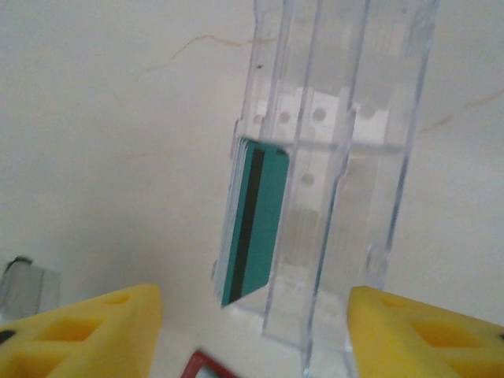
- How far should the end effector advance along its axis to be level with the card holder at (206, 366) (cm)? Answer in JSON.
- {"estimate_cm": 8.5}
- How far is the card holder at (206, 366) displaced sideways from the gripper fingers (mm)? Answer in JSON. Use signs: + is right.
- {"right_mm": -37}
